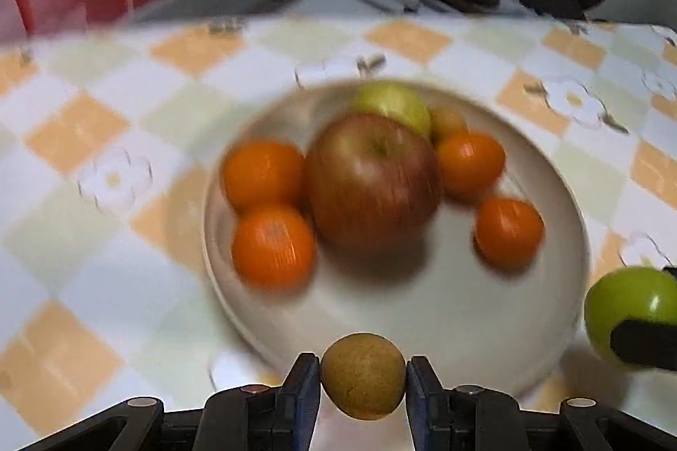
How wide is the red apple located at (x=371, y=174), so I know how far to open the claw?
A) 27mm
B) 59mm
Answer:
B
How far off is the green apple located at (x=375, y=93) from whoever took this picture?
A) 532mm
B) 2159mm
C) 1071mm
D) 264mm
Answer:
D
